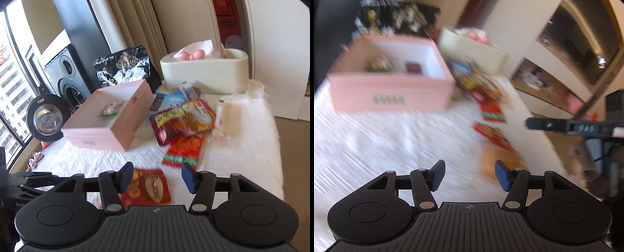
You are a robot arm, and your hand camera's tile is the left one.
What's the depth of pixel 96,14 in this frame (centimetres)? It's roughly 38.9 centimetres from the lens.
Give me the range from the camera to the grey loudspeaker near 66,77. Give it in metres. The camera is 0.852 metres from the grey loudspeaker near 66,77.
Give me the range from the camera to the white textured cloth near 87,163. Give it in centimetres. The white textured cloth near 87,163 sits about 30.3 centimetres away.
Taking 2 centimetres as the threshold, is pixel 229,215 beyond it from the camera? yes
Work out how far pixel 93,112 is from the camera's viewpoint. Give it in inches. Looks like 17.0 inches.
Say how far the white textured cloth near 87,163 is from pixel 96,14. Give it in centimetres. ~53.6 centimetres
